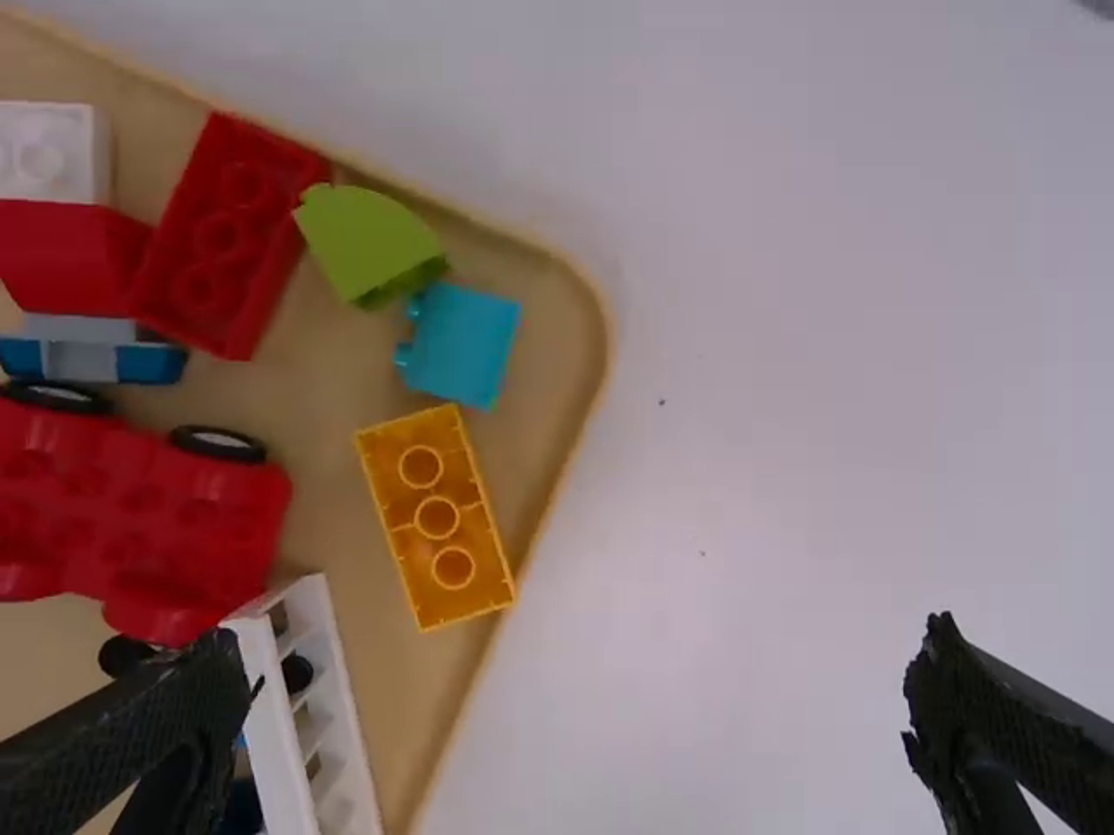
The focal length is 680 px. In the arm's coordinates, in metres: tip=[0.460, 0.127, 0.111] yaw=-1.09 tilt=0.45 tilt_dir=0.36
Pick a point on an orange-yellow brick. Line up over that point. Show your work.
Orange-yellow brick: at (465, 519)
Going straight down, the gripper lands at: (550, 526)
Offset right in the image ≈ -0.026 m
Offset up in the image ≈ 0.004 m
Image right, in the arm's axes = (cos(yaw), sin(yaw)) = (cos(-1.09), sin(-1.09)) = (0.462, -0.887)
Image up, in the arm's axes = (-sin(yaw), cos(yaw)) = (0.887, 0.462)
Move = offset right * image right + offset up * image up = -0.026 * (0.462, -0.887) + 0.004 * (0.887, 0.462) = (-0.008, 0.025) m
Target = tip + move = (0.460, 0.127) + (-0.008, 0.025) = (0.452, 0.152) m
Length of the move = sqrt((-0.008)^2 + 0.025^2) = 0.026 m
Already lined up (within 0.02 m)? 0.026 >= 0.02, so no
